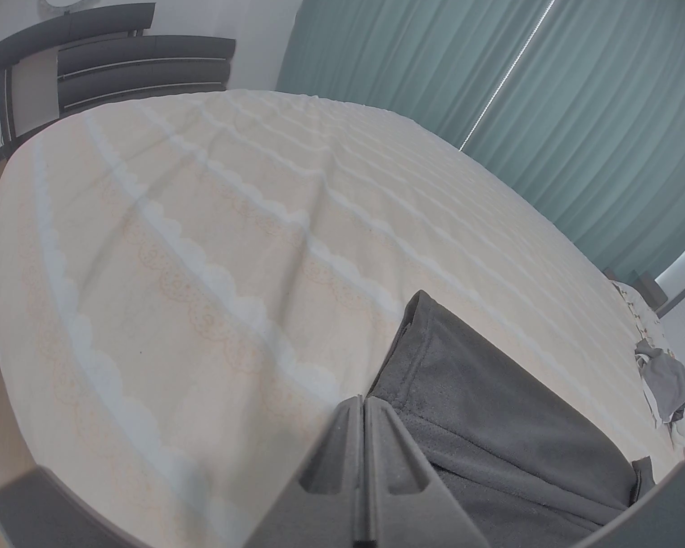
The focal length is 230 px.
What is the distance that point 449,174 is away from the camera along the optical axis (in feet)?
1.624

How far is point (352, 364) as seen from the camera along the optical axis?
4.98 inches

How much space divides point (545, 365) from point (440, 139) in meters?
1.066

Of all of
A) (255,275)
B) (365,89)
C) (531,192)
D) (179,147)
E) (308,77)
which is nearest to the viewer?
(255,275)

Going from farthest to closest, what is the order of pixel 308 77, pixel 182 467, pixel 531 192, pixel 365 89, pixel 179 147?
1. pixel 308 77
2. pixel 365 89
3. pixel 531 192
4. pixel 179 147
5. pixel 182 467

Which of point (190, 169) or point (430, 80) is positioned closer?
point (190, 169)

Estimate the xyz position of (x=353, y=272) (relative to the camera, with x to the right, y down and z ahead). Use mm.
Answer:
(8, -1, 172)

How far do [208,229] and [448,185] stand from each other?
0.430m

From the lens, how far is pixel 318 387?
0.113m

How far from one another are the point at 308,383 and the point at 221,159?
0.746ft

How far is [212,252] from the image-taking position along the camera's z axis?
0.139 m

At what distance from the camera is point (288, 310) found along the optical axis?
135 mm

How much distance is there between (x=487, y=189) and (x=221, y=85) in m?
2.102

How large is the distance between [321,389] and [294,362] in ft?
0.064

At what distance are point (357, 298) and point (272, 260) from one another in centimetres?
6.2

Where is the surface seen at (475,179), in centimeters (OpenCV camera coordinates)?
(39.3, -28.8, 60.7)

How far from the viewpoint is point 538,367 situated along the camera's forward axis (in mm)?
173

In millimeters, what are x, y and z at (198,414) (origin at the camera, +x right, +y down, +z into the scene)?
(-64, 60, 83)

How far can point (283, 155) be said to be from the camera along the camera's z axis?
263 millimetres

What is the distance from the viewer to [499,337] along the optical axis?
0.180 metres

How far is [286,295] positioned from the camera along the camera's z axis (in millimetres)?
139

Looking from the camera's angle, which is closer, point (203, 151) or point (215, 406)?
point (215, 406)
